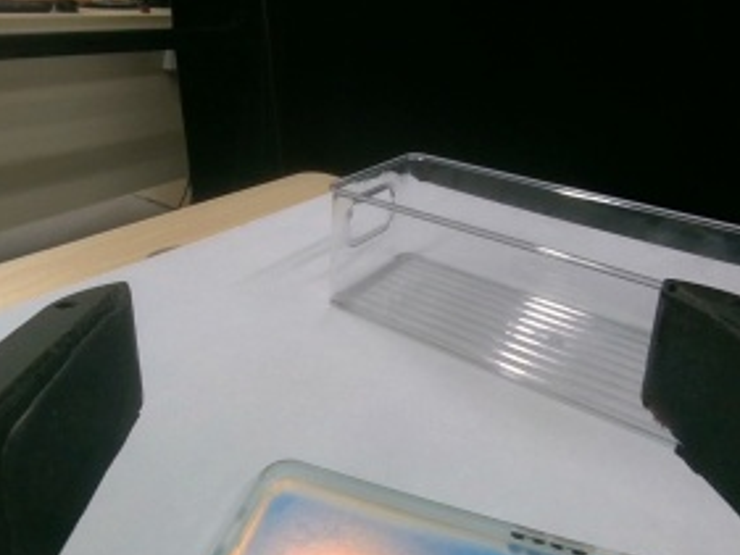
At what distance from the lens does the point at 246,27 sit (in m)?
1.290

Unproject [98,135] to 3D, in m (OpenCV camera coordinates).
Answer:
(-0.754, -0.395, 1.536)

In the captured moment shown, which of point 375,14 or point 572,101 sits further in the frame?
point 375,14

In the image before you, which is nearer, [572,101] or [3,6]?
[572,101]

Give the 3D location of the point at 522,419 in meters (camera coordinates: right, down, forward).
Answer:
(0.069, 0.065, 0.266)

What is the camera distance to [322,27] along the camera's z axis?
118.3 centimetres

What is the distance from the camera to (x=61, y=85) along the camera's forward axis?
1395 mm

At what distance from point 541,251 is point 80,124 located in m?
1.543

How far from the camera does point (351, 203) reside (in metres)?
0.309

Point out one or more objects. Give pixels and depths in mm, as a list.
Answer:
- phone (409, 540): 204 mm
- bin (567, 298): 268 mm

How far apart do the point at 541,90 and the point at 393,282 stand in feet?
2.281

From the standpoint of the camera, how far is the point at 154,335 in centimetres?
29.8

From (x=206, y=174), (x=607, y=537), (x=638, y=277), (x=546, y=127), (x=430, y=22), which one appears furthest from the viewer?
(x=206, y=174)

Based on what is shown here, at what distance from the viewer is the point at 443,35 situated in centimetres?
98.7

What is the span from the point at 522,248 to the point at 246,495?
157mm

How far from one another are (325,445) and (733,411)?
0.182 metres

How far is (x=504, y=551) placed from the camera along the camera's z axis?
0.203 meters

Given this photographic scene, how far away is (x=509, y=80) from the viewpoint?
92.8 centimetres
